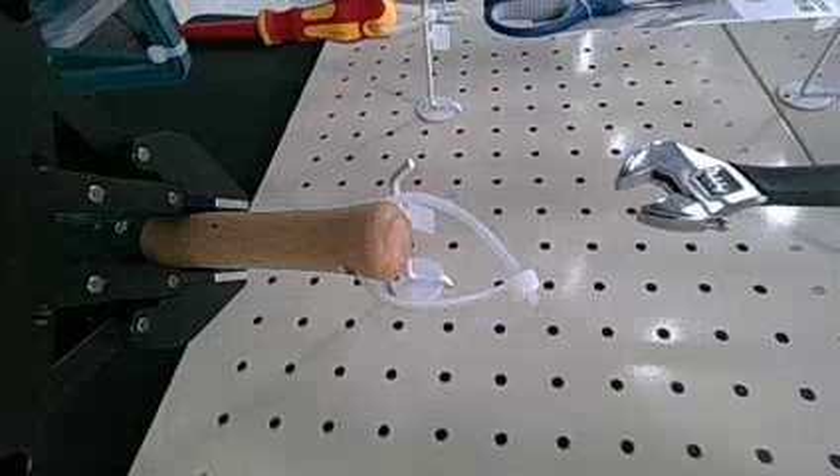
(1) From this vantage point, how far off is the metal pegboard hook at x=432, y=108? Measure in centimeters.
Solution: Around 36.8 cm
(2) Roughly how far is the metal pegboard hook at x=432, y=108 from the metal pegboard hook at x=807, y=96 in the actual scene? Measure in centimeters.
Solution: Around 29.2 cm
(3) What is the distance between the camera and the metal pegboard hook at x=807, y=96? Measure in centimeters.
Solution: Around 33.1 cm
